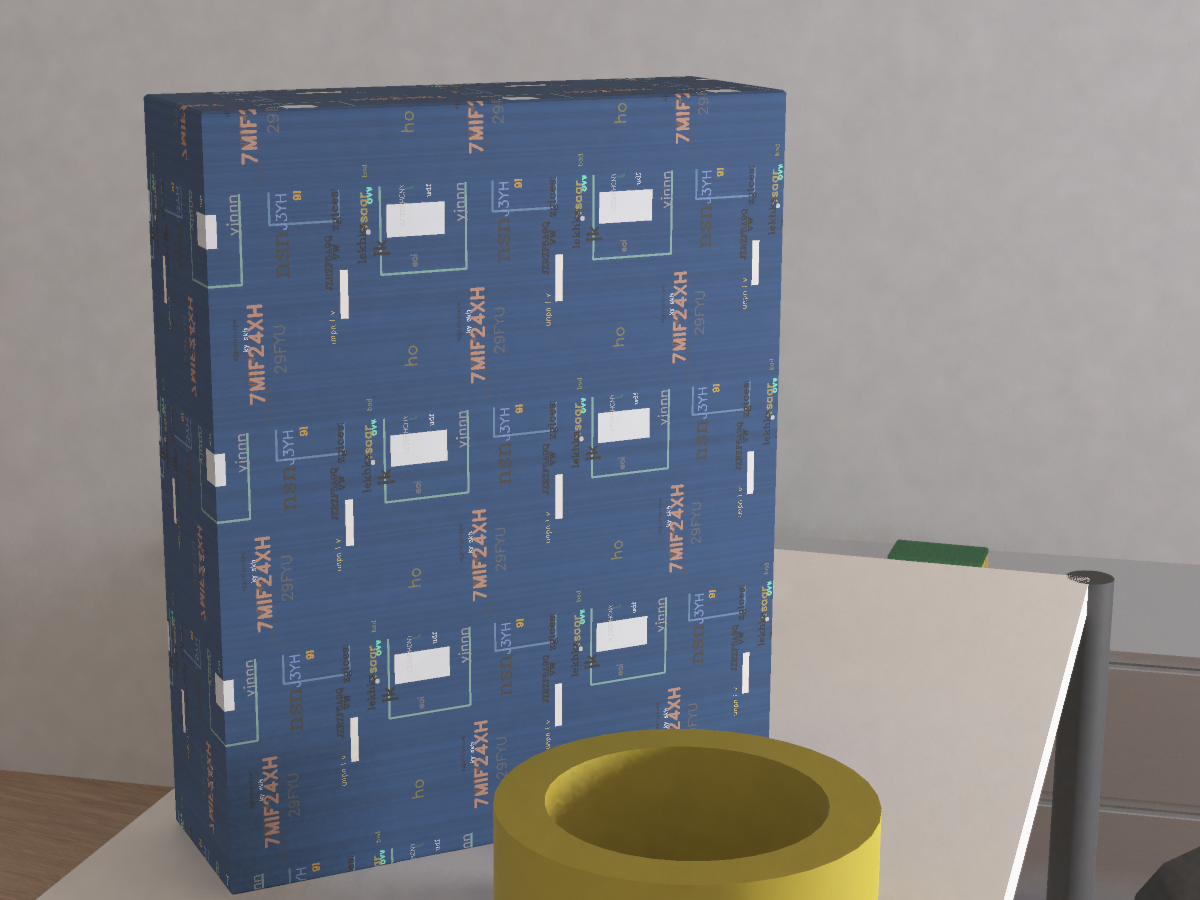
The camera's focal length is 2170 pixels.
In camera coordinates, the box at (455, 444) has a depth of 63 cm.
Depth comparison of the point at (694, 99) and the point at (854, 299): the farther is the point at (854, 299).
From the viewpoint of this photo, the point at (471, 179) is 61 cm away.
